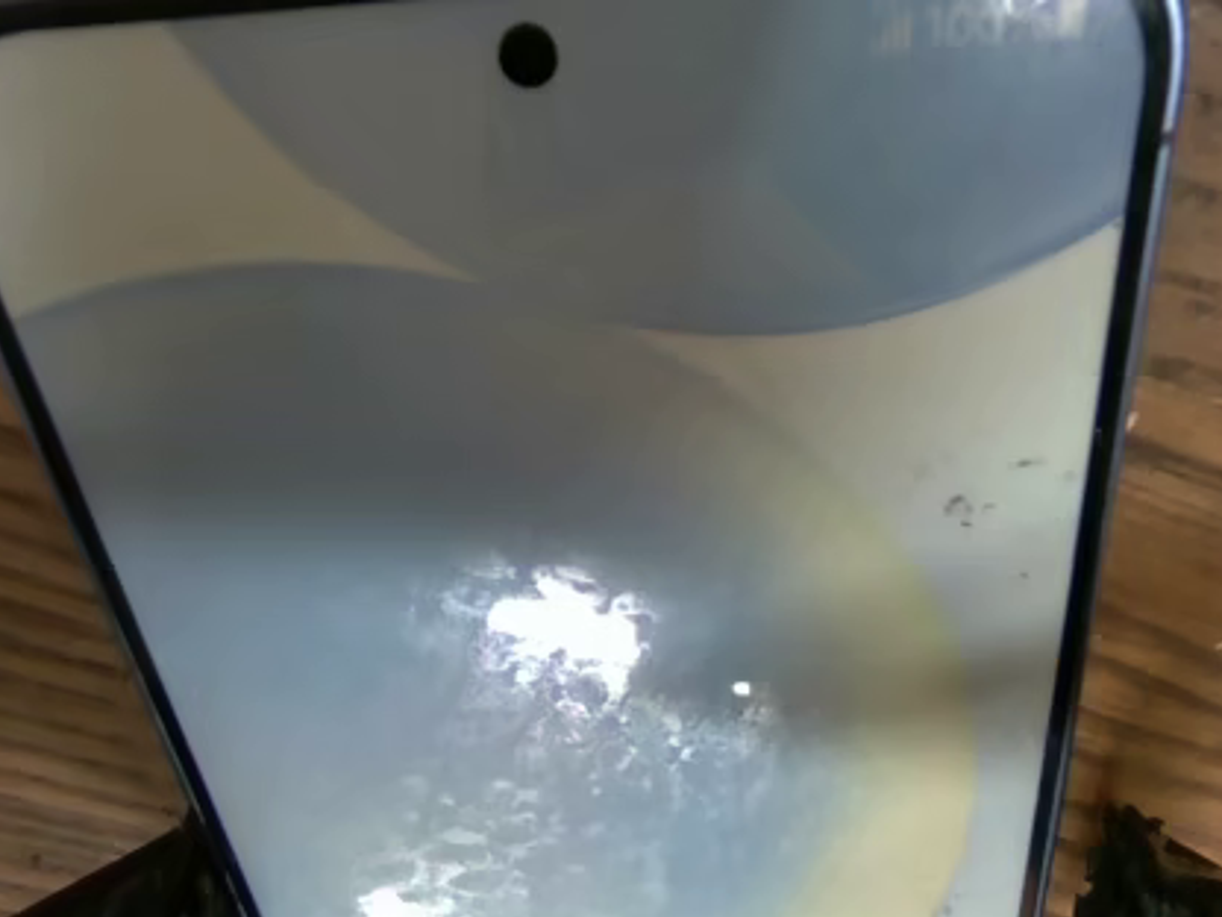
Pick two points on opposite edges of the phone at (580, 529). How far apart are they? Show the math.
Physical span ≈ 8.4 cm
Edges: (74, 529), (1103, 529)
Span in pixels = 1103 - 74 = 1029 px
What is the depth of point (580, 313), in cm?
6.8
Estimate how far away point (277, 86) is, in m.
0.061
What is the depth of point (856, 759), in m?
0.089
